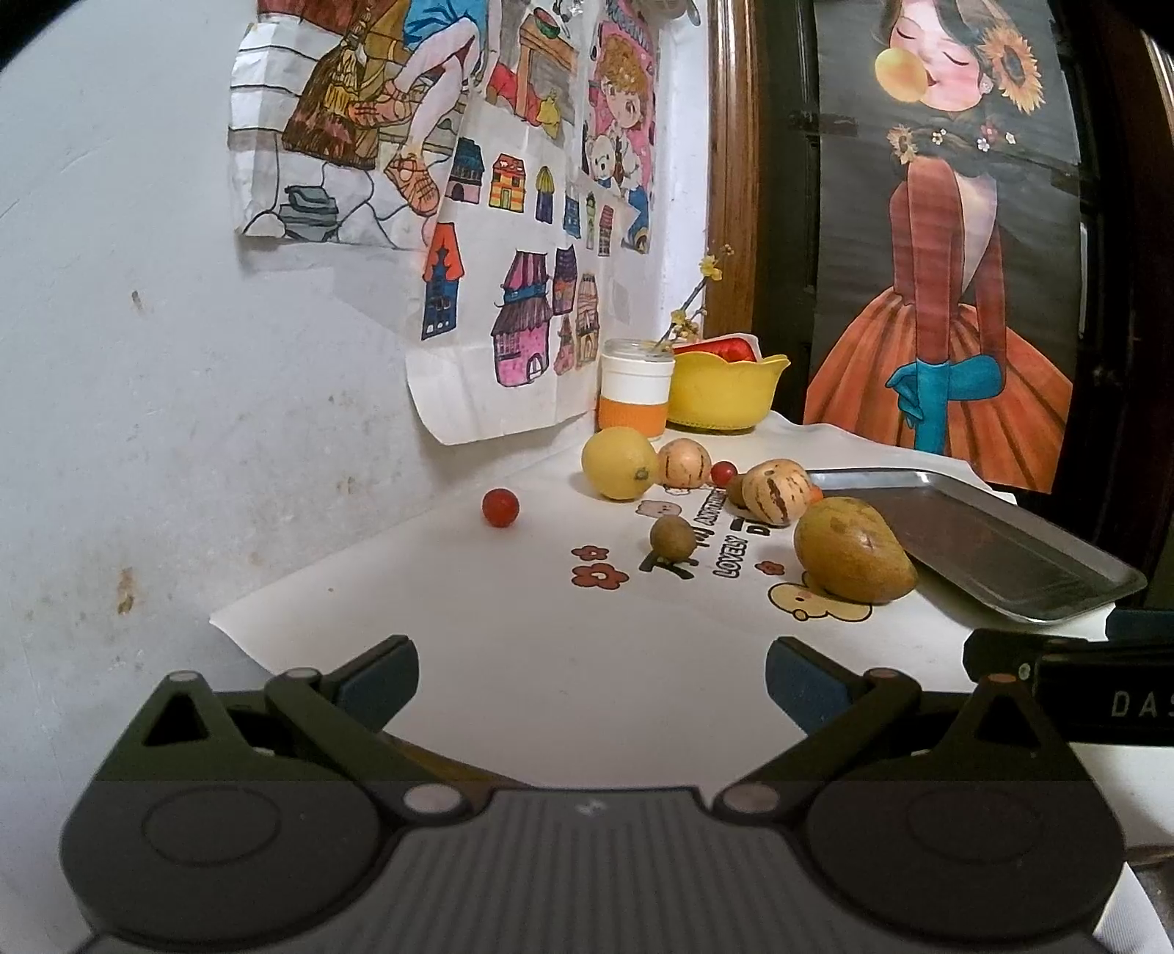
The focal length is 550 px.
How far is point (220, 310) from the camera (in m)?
0.190
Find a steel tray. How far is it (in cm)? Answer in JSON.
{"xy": [1025, 568], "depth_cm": 30.6}
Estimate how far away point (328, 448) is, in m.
0.273
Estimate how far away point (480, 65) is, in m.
0.294
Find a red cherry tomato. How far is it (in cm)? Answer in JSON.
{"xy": [499, 505], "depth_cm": 34.1}
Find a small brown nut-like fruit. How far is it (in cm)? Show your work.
Position in the image: (670, 538)
Opposite edges: (665, 515), (678, 561)
Apparent size = sqrt((678 - 665)**2 + (561 - 515)**2) = 48 px
Physical size ~ 2.8 cm
Depth = focal length * physical size / apparent size = 550 * 2.8 / 48 = 32.1 cm
